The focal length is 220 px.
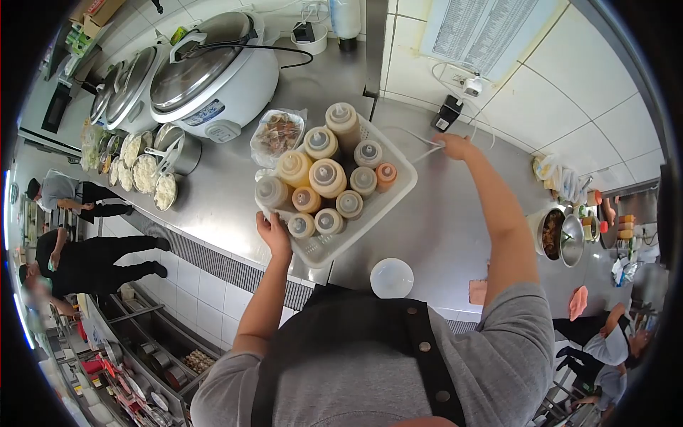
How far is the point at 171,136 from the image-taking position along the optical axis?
60.3 centimetres

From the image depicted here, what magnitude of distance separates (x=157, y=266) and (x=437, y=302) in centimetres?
246.8

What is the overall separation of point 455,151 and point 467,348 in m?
0.43

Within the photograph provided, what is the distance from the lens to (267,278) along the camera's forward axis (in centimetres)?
44.7

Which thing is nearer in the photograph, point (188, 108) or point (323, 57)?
point (188, 108)

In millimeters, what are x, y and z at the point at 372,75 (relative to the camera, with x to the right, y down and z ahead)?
(89, -402, 536)

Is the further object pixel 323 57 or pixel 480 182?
pixel 323 57

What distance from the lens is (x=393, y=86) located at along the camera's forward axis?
0.56 m

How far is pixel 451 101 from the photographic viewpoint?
18.71 inches

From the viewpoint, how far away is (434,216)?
80.2 cm

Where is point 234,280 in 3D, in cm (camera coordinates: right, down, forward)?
(-87.4, 53.8, 157.8)

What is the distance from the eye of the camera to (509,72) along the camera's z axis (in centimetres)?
31.4

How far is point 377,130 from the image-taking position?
1.663ft

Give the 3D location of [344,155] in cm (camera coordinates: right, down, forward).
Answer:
(0.6, -13.5, 49.1)

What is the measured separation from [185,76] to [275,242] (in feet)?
1.74

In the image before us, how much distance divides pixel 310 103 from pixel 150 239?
223.0 centimetres

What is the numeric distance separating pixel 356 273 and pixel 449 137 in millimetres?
456

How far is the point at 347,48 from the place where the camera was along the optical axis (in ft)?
2.12

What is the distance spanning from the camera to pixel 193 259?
5.327 ft

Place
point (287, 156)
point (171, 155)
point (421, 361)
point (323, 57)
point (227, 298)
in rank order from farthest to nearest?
point (227, 298) → point (323, 57) → point (171, 155) → point (287, 156) → point (421, 361)

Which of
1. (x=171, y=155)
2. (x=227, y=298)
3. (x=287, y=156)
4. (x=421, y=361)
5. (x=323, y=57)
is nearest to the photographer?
(x=421, y=361)

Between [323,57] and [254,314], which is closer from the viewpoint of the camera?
[254,314]

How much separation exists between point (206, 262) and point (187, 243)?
0.27m
